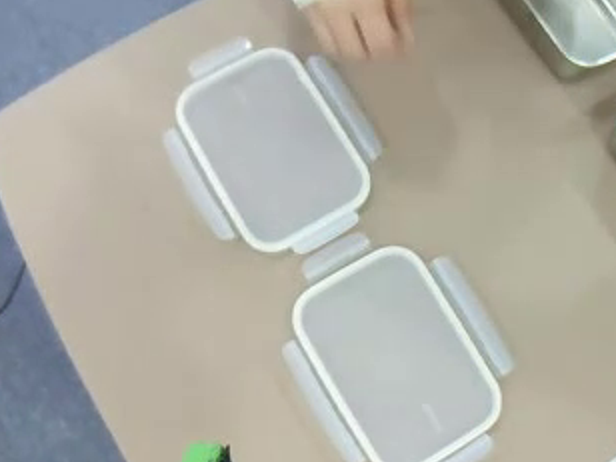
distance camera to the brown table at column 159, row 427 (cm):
61.9
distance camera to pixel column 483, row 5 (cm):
72.1
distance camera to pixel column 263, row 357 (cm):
63.2
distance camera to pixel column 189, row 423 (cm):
61.9
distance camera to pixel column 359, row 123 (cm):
68.0
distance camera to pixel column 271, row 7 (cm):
72.2
